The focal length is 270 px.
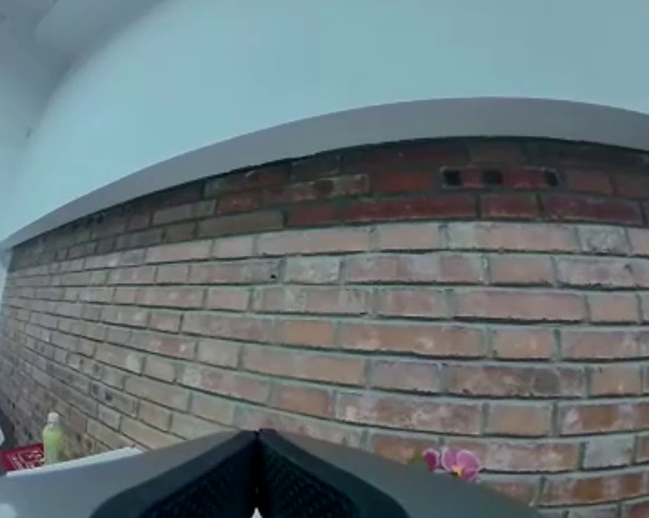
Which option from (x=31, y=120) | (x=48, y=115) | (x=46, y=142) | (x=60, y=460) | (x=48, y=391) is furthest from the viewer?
(x=31, y=120)

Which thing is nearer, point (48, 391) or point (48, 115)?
point (48, 391)

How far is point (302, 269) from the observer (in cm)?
52.3

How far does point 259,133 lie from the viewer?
1.594 ft

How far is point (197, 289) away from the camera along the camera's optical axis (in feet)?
1.882

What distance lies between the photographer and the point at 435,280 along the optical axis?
45.8 cm

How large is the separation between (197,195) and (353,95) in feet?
1.481

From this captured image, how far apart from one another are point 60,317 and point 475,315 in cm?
124.2

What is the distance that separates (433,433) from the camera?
37.7cm

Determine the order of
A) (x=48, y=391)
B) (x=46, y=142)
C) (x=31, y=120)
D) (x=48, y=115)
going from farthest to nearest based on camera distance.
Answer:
(x=31, y=120) → (x=48, y=115) → (x=46, y=142) → (x=48, y=391)

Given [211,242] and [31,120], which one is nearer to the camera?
[211,242]

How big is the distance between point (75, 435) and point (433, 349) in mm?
1036

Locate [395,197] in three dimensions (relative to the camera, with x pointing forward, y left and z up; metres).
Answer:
(0.523, -0.133, 0.115)

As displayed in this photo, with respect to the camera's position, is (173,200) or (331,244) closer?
(331,244)

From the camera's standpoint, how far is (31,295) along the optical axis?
2.752 feet

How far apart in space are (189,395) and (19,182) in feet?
5.916

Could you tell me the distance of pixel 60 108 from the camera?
1089 mm

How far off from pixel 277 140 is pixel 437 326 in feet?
1.414

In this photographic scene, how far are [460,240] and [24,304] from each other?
5.727ft

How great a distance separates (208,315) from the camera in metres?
0.544

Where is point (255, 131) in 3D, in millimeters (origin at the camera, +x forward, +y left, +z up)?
(481, 118, 236)

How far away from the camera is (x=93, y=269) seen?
0.718 metres

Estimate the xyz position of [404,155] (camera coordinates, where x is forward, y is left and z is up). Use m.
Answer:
(0.545, -0.160, 0.204)
